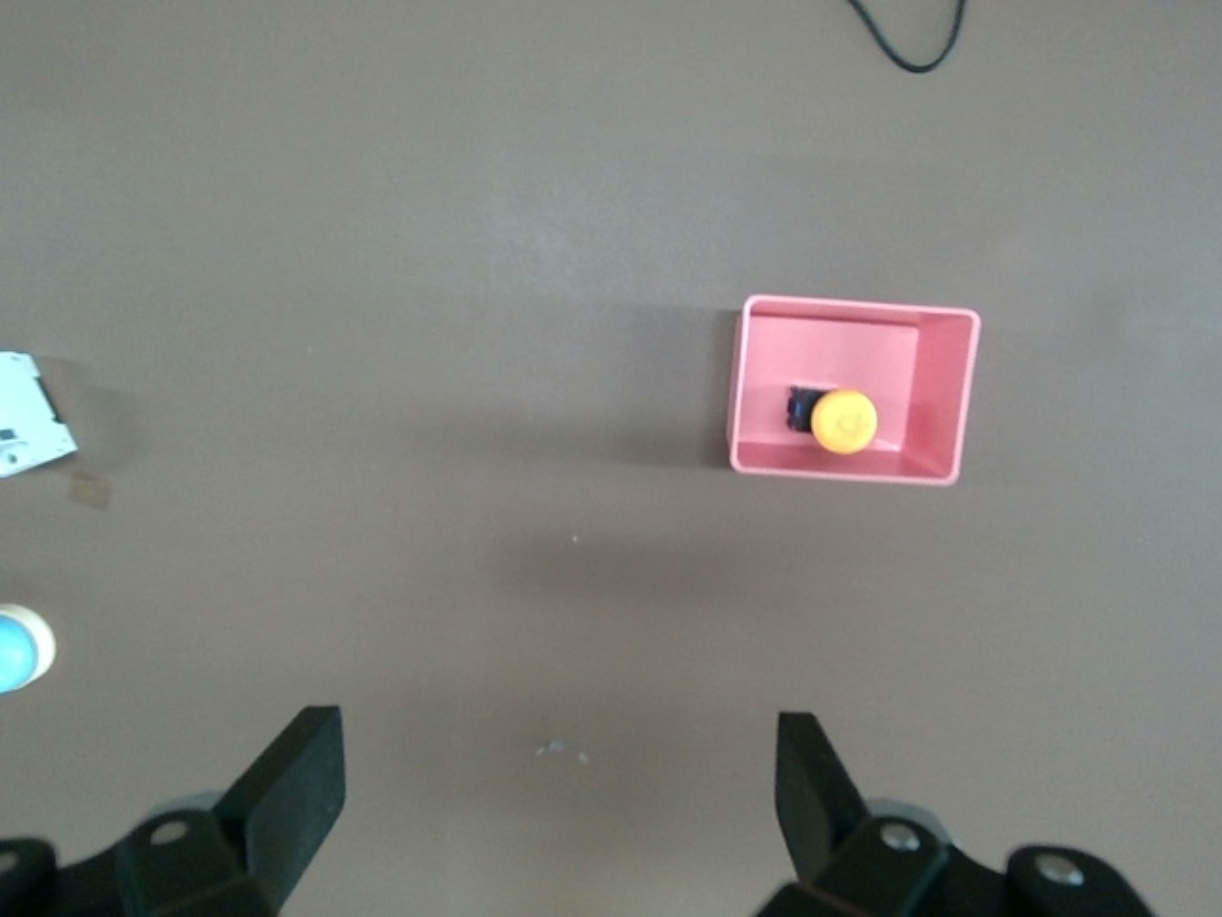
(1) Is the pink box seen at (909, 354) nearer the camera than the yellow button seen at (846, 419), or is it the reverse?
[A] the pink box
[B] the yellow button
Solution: B
